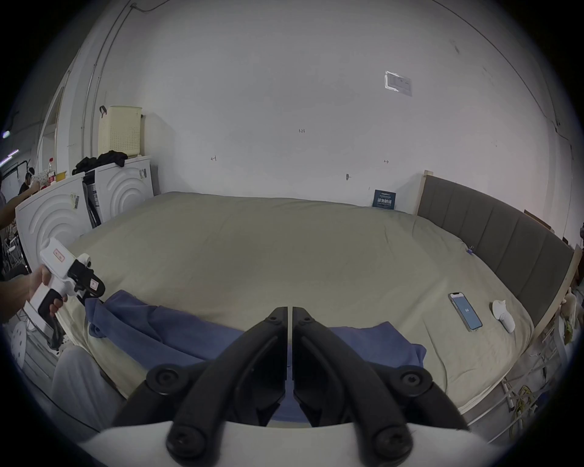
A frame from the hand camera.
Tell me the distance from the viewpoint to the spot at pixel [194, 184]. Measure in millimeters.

1220 mm.

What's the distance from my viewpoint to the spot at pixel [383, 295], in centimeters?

36.9 cm.

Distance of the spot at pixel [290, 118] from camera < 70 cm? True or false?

False.

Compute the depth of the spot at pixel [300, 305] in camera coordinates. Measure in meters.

0.343 m.

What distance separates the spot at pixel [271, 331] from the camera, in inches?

3.0 in.

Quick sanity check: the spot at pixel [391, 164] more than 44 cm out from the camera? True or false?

True.

